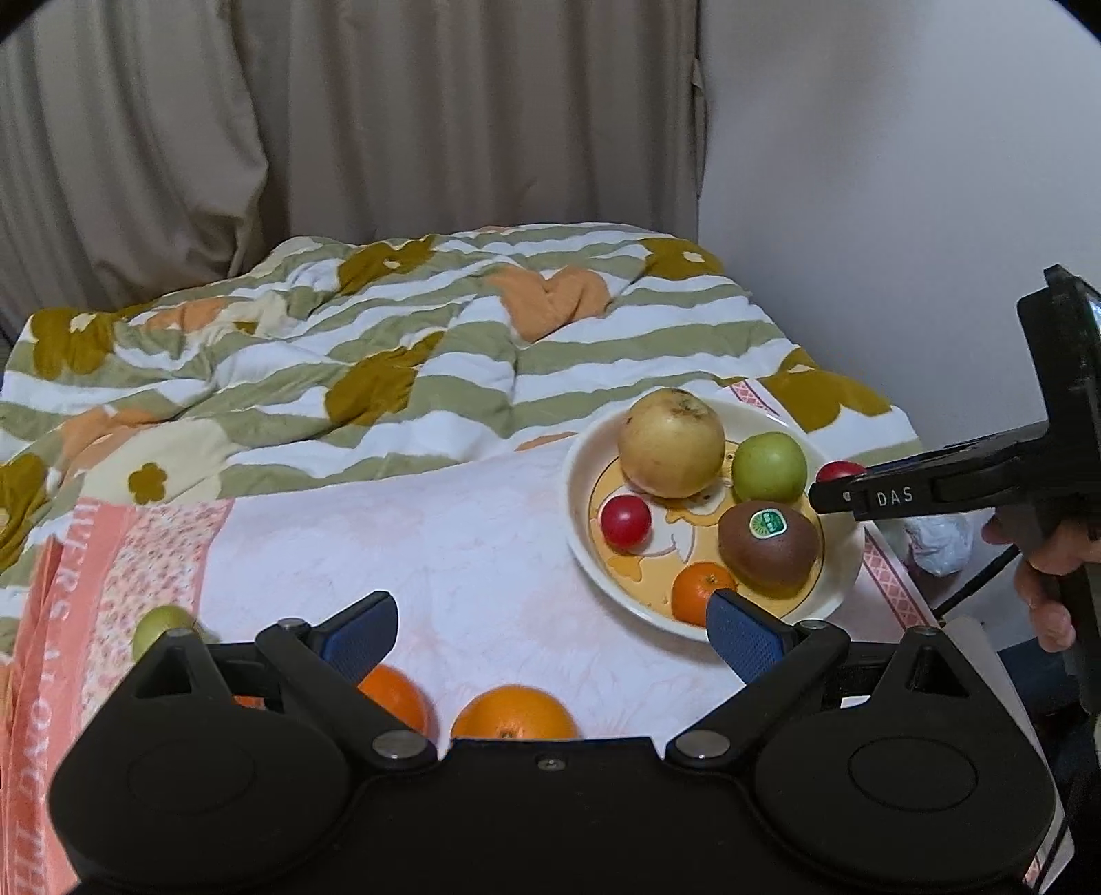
Prompt: To grasp the small red tomato located at (625, 517), what opening width is needed? Round it.
Response: 3 cm

Prompt: Let me check the distance from the green fruit located at (770, 464) to the sticker located at (766, 523). Round it.
Response: 5 cm

Prompt: I'd like the distance from the camera to the green fruit located at (770, 464). Round it.
Response: 30 cm

